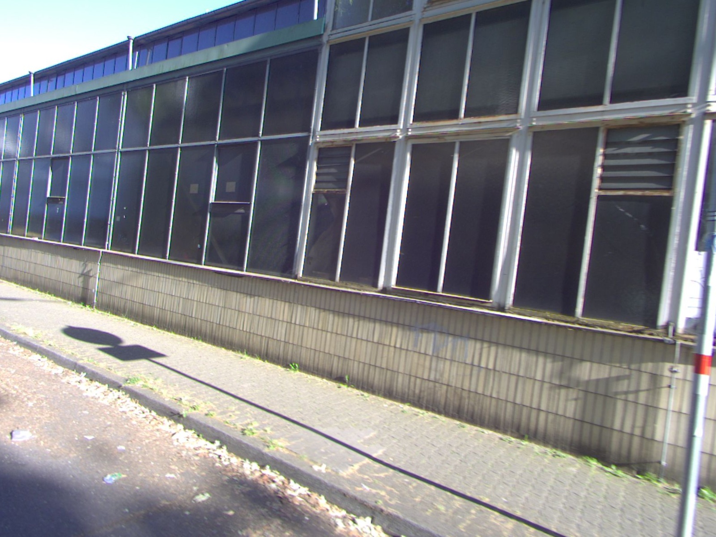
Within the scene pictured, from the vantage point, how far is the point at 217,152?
23.1 ft

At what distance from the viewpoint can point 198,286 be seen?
6.92 m

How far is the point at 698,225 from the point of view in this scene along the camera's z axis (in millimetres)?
3709

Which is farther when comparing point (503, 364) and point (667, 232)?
point (503, 364)

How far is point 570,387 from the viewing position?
158 inches

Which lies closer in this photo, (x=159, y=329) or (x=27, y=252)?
(x=159, y=329)

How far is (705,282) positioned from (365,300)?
315cm

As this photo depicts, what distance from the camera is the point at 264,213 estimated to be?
635cm

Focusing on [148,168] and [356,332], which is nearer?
[356,332]

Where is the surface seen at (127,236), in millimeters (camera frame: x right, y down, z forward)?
(-4383, -580, 8282)

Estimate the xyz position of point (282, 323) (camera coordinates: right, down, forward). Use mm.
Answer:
(-1015, 719, 5899)

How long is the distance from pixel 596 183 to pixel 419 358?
2369mm

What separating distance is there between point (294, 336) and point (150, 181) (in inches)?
172

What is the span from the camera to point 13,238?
10.9m

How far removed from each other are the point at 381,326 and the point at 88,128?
8.36m

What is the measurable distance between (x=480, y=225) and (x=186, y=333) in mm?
6973

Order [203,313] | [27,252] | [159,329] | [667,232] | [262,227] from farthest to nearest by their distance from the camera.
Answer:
[27,252]
[159,329]
[203,313]
[262,227]
[667,232]

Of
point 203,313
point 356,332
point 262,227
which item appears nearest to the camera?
point 356,332

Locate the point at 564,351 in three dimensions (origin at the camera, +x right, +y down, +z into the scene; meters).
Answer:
(1.88, 0.73, 4.07)

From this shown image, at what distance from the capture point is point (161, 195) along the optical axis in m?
7.76

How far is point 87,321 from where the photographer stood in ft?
23.9

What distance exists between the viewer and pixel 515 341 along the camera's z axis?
4293 mm

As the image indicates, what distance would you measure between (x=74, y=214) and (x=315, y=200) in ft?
21.2
